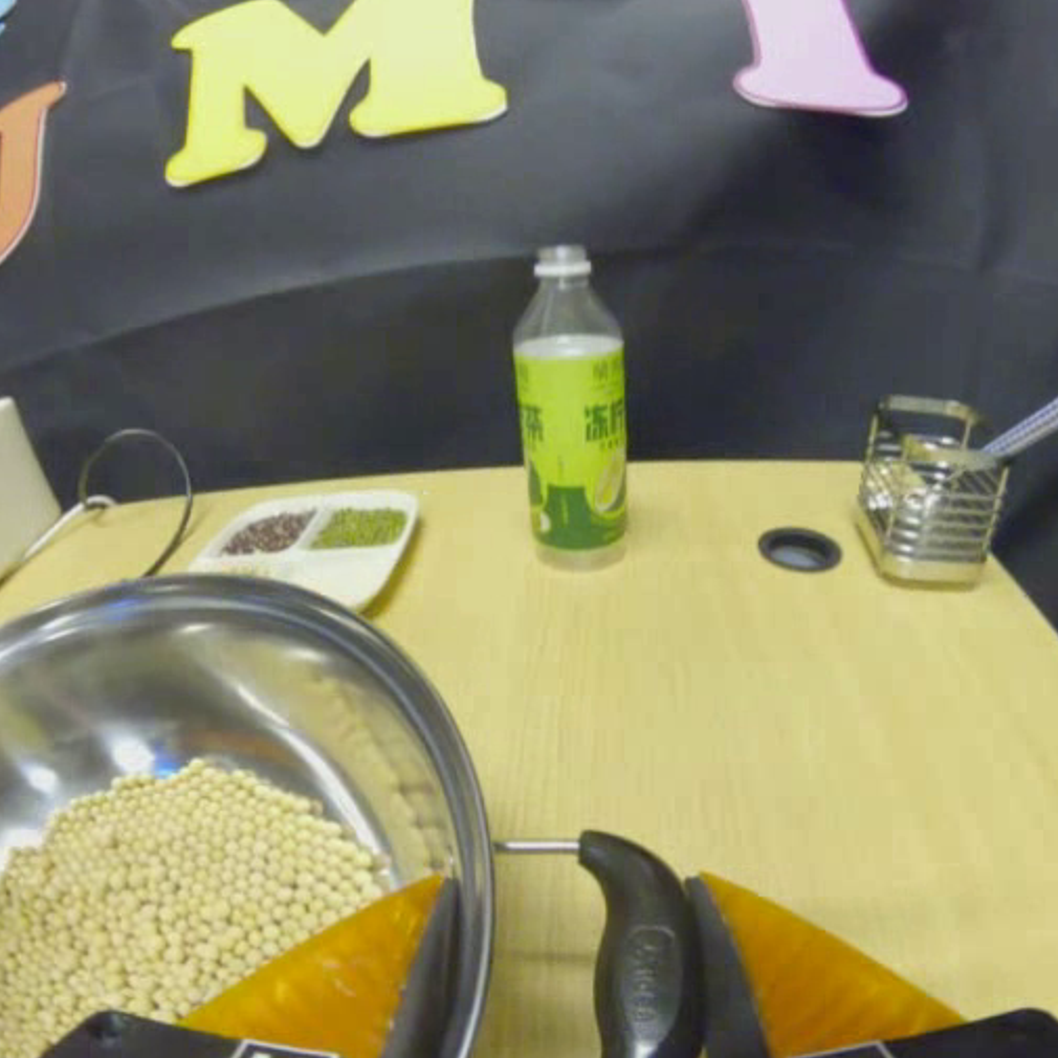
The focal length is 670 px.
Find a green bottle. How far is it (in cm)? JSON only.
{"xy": [570, 336], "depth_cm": 32.4}
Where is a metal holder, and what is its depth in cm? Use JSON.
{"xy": [935, 482], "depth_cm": 33.6}
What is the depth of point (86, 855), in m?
0.19
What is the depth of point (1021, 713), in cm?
27.8
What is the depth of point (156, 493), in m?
0.67
